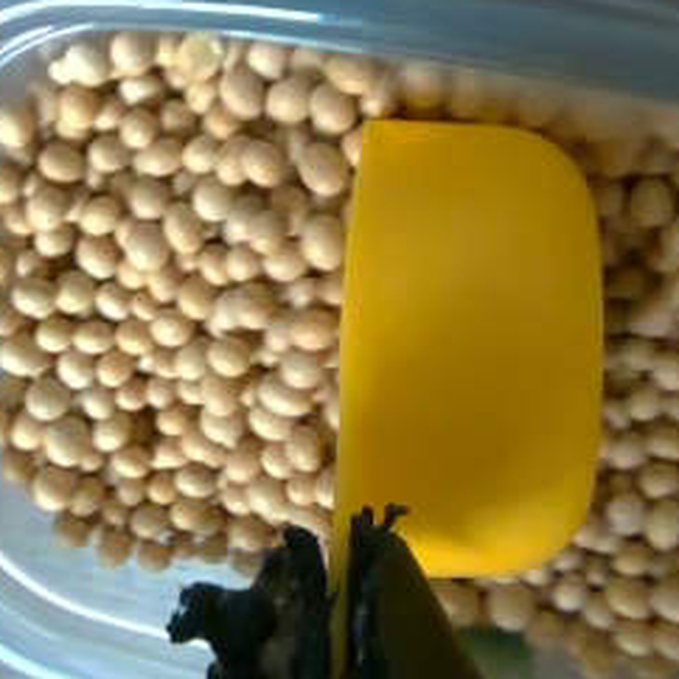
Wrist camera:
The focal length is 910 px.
Question: From where this photo was taken, how far away is the bright yellow scoop at [469, 284]?
Answer: 0.116 m.

Question: How wide must the gripper open to fit around the bright yellow scoop at [469, 284]?
Answer: 0.034 m.

Question: How long is the bright yellow scoop at [469, 284] from one end to the other?
Answer: 0.059 m.

